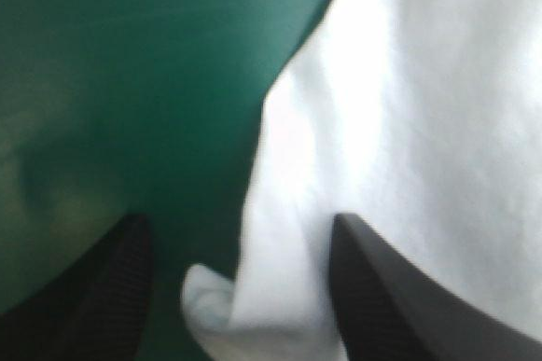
1. How far to go forward till I'm level with the white cloth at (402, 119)?
0.4 in
2. To aim at the white cloth, where should the TCP go, across and up or down?
right by 1.6 in / up by 1.2 in
